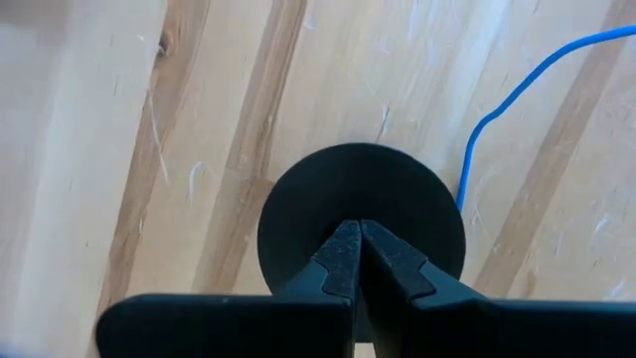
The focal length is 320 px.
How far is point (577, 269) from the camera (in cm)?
12.7
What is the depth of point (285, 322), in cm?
3.5
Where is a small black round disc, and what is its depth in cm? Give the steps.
Position in the image: (359, 180)
Opposite edges: (259, 222), (456, 206)
Apparent size = sqrt((456 - 259)^2 + (222 - 206)^2) = 198 px
Physical size ≈ 7.6 cm
Depth = focal length * physical size / apparent size = 320 * 7.6 / 198 = 12.3 cm
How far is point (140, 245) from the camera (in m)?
0.144
